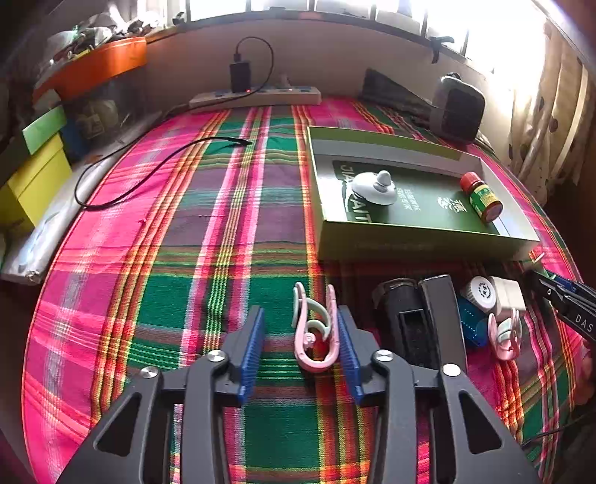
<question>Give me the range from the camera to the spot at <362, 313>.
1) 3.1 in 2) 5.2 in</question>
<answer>2</answer>
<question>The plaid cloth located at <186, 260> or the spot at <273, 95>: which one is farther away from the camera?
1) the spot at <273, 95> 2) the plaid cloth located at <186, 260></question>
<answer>1</answer>
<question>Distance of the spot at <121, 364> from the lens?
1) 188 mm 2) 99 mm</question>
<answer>2</answer>
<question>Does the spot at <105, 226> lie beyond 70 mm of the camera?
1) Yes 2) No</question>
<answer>1</answer>
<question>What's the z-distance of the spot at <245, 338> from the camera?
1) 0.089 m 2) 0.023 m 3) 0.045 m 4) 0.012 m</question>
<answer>1</answer>
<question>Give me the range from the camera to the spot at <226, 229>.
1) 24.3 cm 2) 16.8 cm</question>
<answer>2</answer>
